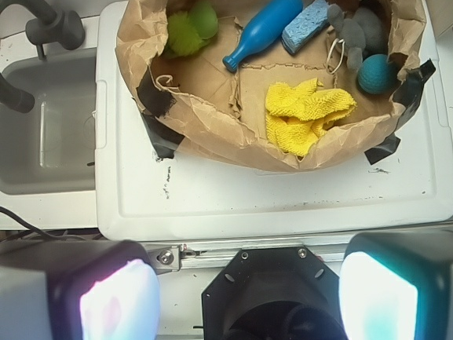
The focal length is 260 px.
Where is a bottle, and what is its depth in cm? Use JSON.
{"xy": [264, 28], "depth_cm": 27.2}
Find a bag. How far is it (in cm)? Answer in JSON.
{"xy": [202, 110], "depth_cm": 16.5}
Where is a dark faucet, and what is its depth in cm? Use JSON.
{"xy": [52, 26], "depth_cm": 28.1}
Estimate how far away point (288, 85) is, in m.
0.29
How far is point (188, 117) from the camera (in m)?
0.17
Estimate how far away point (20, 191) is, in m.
0.31
